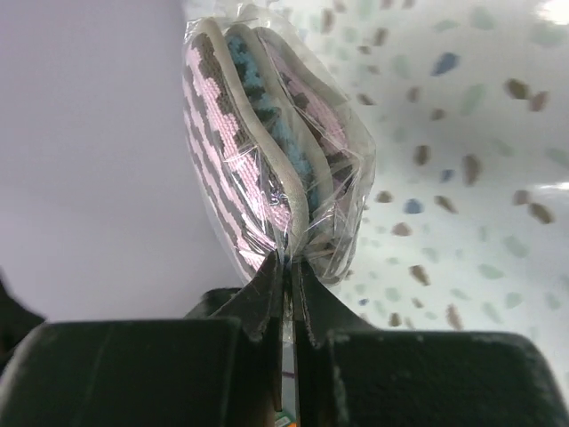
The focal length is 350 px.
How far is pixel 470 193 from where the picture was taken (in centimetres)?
22.1

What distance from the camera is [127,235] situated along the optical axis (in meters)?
0.69

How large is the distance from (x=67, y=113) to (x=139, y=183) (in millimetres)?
170

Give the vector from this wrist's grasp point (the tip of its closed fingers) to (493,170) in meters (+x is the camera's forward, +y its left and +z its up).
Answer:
(0.054, -0.120, 0.046)

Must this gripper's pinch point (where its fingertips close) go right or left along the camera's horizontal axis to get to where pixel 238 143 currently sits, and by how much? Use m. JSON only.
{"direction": "left", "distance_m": 0.020}

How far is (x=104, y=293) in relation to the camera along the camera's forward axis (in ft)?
2.26

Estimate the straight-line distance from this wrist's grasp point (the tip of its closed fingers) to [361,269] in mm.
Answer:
221

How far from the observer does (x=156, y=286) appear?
0.74 metres

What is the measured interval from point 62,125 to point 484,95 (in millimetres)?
669

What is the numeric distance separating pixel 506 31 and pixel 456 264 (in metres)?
0.15

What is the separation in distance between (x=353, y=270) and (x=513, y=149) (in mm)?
211

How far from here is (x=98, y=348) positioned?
0.107ft

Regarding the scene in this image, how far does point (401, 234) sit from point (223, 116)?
0.637 ft

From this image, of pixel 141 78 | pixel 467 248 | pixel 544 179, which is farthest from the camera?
pixel 141 78

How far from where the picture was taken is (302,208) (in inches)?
5.11

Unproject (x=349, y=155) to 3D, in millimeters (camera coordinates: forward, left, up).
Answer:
(140, -23, 25)

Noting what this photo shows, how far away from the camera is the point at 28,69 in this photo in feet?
1.90

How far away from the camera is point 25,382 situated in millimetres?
31

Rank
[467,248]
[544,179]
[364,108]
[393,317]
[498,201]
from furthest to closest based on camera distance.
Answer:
[393,317], [364,108], [467,248], [498,201], [544,179]

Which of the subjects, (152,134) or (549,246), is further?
(152,134)

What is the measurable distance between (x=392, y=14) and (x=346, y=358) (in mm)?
262

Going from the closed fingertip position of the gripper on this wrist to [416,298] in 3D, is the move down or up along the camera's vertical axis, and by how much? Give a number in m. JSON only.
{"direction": "down", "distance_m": 0.049}

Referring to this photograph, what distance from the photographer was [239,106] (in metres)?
0.14

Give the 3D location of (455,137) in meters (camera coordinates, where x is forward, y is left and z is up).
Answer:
(0.220, -0.104, 0.052)

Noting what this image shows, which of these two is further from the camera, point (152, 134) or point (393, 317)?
point (152, 134)

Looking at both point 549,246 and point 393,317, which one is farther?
point 393,317

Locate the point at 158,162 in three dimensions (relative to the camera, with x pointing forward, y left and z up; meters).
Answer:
(0.698, 0.266, 0.113)
